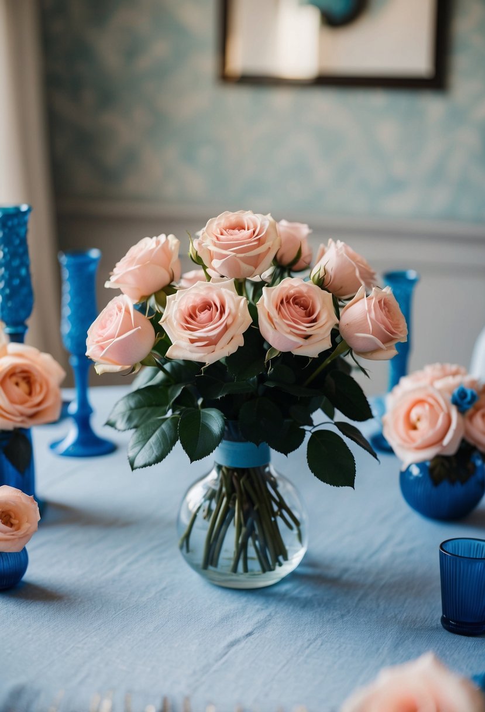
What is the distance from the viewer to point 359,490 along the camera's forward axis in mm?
1237

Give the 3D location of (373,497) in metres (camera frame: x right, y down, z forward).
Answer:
(0.21, 0.23, 1.21)

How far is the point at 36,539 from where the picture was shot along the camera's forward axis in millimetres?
1055

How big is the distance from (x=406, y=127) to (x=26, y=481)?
2.12 meters

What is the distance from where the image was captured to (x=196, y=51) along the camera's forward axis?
107 inches

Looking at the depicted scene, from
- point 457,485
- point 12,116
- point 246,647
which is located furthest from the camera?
point 12,116

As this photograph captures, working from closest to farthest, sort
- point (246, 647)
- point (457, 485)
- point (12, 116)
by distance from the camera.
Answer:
point (246, 647), point (457, 485), point (12, 116)

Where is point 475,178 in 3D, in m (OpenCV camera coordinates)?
(0.84, -0.64, 2.74)

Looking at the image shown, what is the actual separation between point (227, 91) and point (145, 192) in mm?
474

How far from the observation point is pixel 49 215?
276 centimetres

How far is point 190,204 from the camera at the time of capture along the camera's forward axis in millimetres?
2838

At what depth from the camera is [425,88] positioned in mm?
2680

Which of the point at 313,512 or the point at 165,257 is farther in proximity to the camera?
the point at 313,512

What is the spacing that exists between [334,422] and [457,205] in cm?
209

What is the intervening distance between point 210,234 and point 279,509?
347 millimetres

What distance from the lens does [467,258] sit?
108 inches

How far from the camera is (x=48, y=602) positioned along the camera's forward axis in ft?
2.93

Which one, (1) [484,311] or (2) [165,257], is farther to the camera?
(1) [484,311]

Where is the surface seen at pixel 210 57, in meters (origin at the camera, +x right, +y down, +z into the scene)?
(-0.12, -1.07, 2.72)

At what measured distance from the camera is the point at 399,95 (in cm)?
271

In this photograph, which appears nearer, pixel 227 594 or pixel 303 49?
pixel 227 594

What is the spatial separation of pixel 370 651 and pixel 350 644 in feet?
0.07

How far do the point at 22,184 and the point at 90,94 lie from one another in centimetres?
48
